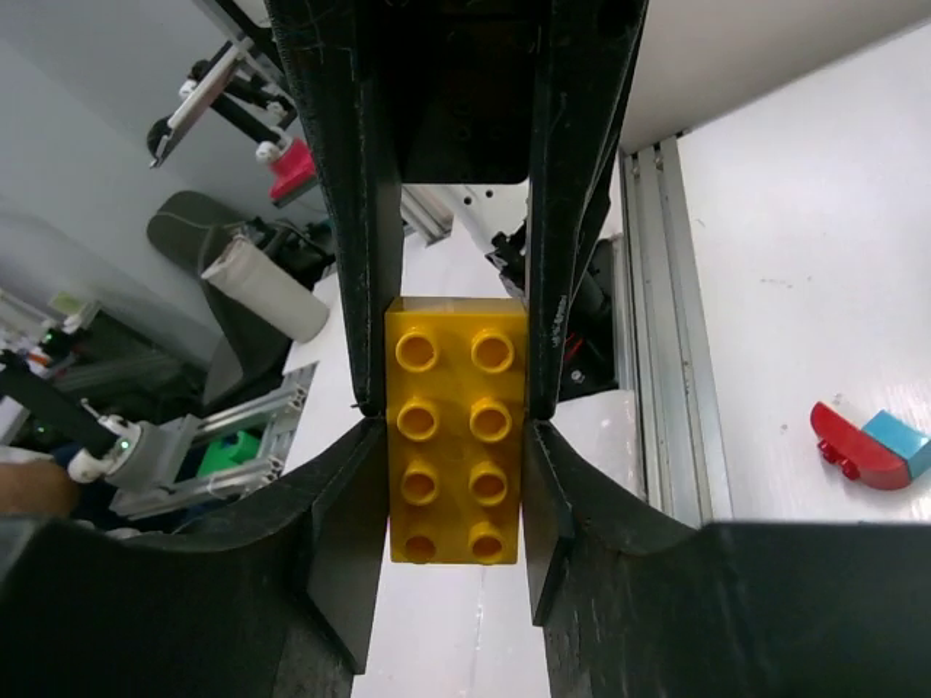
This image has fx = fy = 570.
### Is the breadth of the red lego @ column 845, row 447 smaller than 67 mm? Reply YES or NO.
YES

